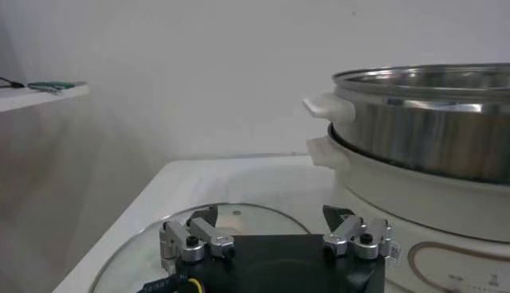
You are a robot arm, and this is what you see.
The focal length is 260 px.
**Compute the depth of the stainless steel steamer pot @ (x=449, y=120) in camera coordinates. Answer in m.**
about 0.20 meters

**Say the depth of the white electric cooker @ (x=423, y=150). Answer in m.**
about 0.22 meters

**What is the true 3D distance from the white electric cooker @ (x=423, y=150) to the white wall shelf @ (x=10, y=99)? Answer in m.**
about 0.54 meters

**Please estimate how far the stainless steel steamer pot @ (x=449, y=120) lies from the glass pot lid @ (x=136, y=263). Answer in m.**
about 0.38 meters

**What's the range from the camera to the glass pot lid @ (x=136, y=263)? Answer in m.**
about 0.34 meters

